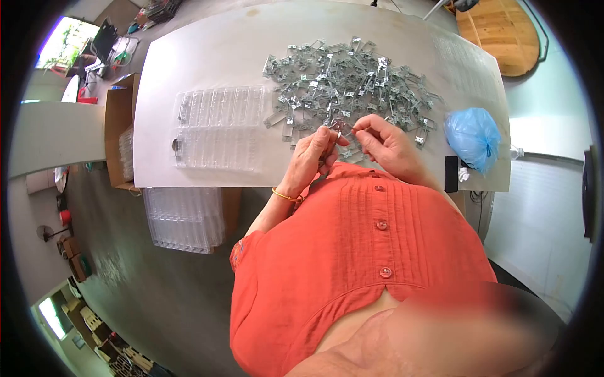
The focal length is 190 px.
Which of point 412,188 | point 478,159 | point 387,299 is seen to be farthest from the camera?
point 478,159

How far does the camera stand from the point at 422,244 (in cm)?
18.6

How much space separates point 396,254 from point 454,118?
0.75 m

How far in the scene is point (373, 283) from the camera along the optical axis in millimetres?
170

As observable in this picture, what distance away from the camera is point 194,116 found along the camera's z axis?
674mm

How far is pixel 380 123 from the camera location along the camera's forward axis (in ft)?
0.92

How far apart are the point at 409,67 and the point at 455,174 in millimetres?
517

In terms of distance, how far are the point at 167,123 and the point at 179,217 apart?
46.2 cm

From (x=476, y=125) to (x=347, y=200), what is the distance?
73.5 centimetres

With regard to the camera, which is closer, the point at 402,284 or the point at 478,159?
the point at 402,284

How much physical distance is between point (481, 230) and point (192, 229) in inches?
100.90

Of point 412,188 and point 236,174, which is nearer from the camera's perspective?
point 412,188

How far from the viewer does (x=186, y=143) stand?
2.263ft

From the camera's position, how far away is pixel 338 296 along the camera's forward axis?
173mm

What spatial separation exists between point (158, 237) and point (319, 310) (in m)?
1.08

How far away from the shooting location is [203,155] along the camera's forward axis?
2.297 feet

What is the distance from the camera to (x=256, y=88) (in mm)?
639

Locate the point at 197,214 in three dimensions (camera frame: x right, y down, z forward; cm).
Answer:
(-49.4, 9.8, 80.2)

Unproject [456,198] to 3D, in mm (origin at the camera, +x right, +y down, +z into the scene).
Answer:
(1013, 32, 979)

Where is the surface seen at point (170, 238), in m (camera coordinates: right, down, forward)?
(-0.729, 0.248, 0.857)

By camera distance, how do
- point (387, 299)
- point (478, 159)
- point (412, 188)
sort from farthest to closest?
point (478, 159)
point (412, 188)
point (387, 299)

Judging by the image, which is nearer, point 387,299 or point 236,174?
point 387,299

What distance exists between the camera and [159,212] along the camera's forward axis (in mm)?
831
